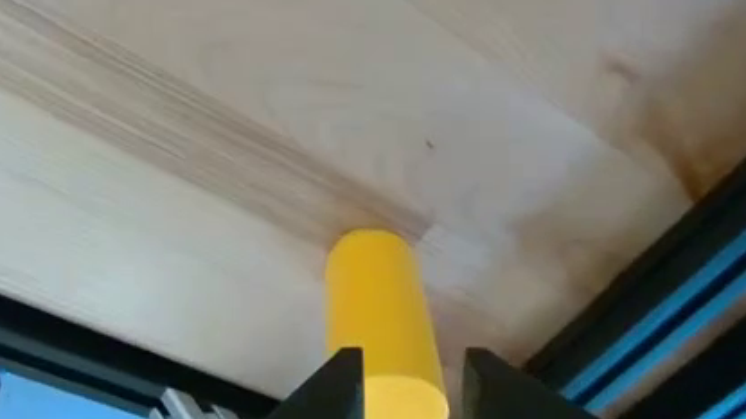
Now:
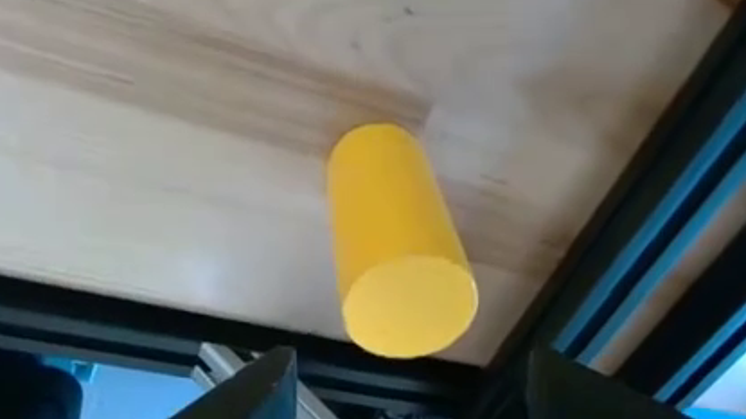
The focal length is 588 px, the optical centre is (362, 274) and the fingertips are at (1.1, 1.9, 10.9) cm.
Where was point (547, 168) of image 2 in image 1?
[518, 294]
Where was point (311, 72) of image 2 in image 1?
[332, 176]
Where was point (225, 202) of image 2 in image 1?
[225, 268]
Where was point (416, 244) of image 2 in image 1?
[401, 358]
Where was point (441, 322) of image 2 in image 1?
out of view
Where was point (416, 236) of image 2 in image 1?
[402, 348]
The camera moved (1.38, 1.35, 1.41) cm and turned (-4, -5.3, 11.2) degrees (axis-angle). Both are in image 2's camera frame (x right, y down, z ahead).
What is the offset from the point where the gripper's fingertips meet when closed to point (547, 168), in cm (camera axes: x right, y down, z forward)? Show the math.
In image 1: (518, 294)
Lens distortion: small
Corrected for the turn = (518, 294) rotated by (4, 5.3, -11.2) degrees = (575, 216)
Parallax in y = 216 - 168 = 48 px
Pixels from centre = 216 - 274 = -58 px
Depth = (focal length * move down - pixels from centre * move ahead) / parallax = (588 * 1.35 - (-58) * 1.41) / 48 = (793.8 - (-81.78)) / 48 = 875.58 / 48 = 18.2 cm
Right of the camera = (x - centre x) * depth / focal length = (547 - 362) * 18.2 / 588 = 5.7 cm
Down from the camera = (y - centre y) * depth / focal length = (168 - 274) * 18.2 / 588 = -3.3 cm
From the fingertips = (right, down, depth) - fingertips = (5.7, -3.3, 18.2) - (1.1, 1.9, 10.9) = (4.6, -5.2, 7.3) cm
Between the fingers? no
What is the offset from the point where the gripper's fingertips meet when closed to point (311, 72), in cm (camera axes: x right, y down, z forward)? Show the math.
In image 1: (332, 176)
Lens distortion: small
Corrected for the turn = (332, 176) rotated by (4, 5.3, -11.2) degrees = (363, 136)
Parallax in y = 136 - 72 = 64 px
Pixels from centre = 136 - 274 = -138 px
Depth = (focal length * move down - pixels from centre * move ahead) / parallax = (588 * 1.35 - (-138) * 1.41) / 64 = (793.8 - (-194.58)) / 64 = 988.38 / 64 = 15.4 cm
Right of the camera = (x - centre x) * depth / focal length = (311 - 362) * 15.4 / 588 = -1.3 cm
Down from the camera = (y - centre y) * depth / focal length = (72 - 274) * 15.4 / 588 = -5.3 cm
From the fingertips = (right, down, depth) - fingertips = (-1.3, -5.3, 15.4) - (1.1, 1.9, 10.9) = (-2.4, -7.2, 4.5) cm
Between the fingers? no
